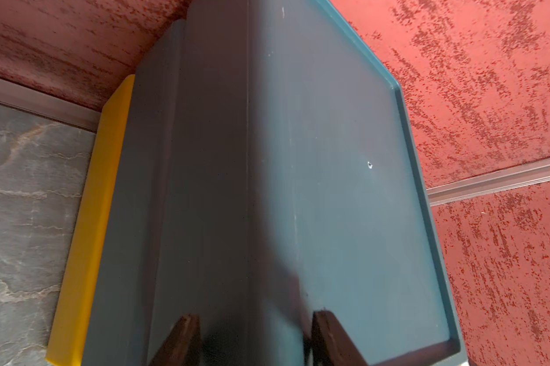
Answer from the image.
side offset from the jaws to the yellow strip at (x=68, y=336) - left by 12 centimeters
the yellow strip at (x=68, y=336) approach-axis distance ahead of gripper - 6 centimeters
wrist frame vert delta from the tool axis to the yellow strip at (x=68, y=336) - down by 9 centimeters
